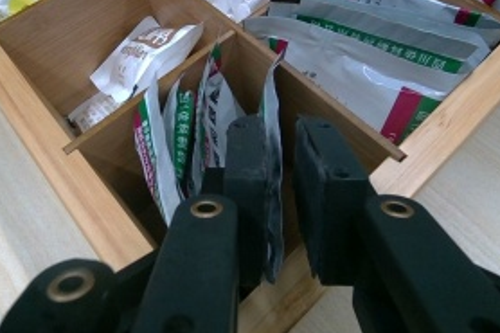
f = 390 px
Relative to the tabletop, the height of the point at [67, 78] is 3.2 centimetres.
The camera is 17.8 centimetres above the tabletop.
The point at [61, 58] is 4.4 centimetres above the tabletop.
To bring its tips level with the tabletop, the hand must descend 7.8 centimetres.
